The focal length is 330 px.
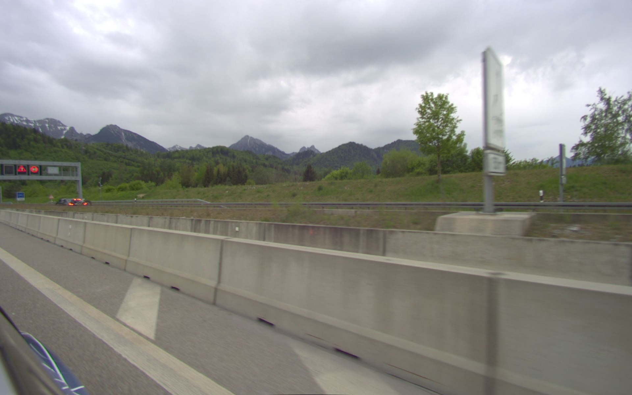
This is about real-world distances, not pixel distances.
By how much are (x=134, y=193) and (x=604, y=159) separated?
76.7 metres

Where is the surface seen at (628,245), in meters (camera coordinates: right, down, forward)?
(4.00, 0.59, 4.13)

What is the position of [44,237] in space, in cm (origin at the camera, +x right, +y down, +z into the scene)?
(-1040, 157, 1282)

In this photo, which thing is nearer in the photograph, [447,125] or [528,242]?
[528,242]

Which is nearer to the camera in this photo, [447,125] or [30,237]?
[30,237]

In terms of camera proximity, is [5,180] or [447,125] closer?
[447,125]

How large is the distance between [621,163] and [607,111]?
427 cm

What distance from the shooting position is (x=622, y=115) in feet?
78.8

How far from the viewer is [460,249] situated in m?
5.41

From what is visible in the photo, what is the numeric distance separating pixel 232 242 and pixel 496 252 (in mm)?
6668

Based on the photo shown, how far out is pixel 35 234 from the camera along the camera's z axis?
561 inches

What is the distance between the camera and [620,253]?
13.7 feet

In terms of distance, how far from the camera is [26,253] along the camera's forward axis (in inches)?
387

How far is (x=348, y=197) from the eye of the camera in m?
29.7

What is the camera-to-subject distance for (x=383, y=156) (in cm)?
3608

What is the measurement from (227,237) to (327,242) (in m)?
3.68

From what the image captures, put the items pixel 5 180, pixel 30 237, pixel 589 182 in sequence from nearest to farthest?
pixel 30 237
pixel 589 182
pixel 5 180

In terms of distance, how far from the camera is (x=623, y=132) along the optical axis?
24.3 m

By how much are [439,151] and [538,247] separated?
21.8 m

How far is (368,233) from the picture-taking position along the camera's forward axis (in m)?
6.60

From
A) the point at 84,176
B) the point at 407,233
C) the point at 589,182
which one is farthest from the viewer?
the point at 84,176

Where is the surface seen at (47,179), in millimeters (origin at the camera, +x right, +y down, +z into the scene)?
(-54337, -3438, 67649)

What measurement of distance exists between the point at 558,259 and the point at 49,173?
85571 millimetres
